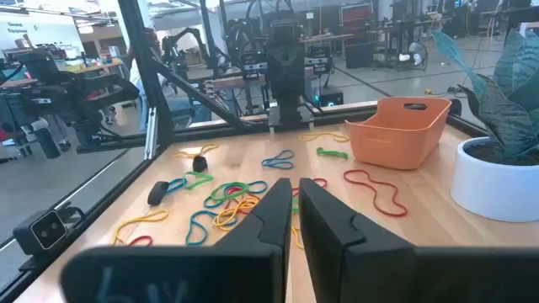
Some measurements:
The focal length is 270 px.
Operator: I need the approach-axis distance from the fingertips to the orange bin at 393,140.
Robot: approx. 32.7 cm
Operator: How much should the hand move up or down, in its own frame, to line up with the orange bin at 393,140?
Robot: down by 8.6 cm
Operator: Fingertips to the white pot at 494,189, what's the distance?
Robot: approx. 34.9 cm
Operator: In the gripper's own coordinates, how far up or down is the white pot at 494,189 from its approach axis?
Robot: down by 10.7 cm
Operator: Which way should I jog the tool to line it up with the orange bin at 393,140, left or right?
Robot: right
